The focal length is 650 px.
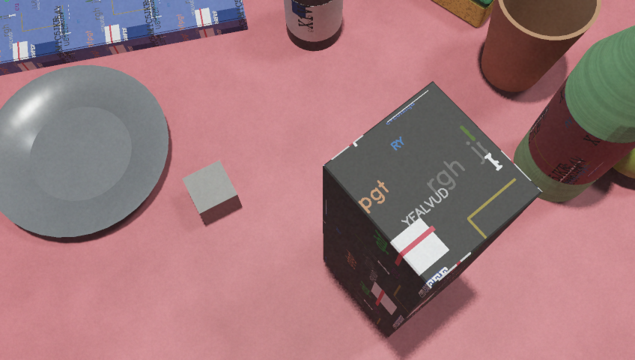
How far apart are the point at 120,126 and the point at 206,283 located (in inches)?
5.70

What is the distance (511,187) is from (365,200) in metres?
0.066

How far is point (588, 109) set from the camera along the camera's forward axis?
37.4 centimetres

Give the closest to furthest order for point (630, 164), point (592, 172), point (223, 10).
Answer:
1. point (592, 172)
2. point (630, 164)
3. point (223, 10)

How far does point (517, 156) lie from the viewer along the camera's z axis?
1.629 ft

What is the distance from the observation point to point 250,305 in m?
0.470

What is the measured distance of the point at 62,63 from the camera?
537mm

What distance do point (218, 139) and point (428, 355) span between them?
228 mm

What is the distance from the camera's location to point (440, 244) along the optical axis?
28.4 cm

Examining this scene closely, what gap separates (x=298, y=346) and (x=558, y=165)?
0.219 meters

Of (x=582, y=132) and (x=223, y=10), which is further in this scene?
(x=223, y=10)

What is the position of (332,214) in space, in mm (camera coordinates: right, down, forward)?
(8, 18, 350)

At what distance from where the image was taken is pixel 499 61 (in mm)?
490

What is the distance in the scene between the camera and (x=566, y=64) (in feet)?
1.752

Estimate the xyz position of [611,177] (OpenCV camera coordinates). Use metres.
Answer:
(0.227, -0.002, 0.501)

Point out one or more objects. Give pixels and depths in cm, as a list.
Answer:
- box (416,205): 29.0 cm
- plate (79,150): 50.8 cm

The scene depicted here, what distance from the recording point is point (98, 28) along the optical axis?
529 mm

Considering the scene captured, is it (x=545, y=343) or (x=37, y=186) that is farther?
(x=37, y=186)
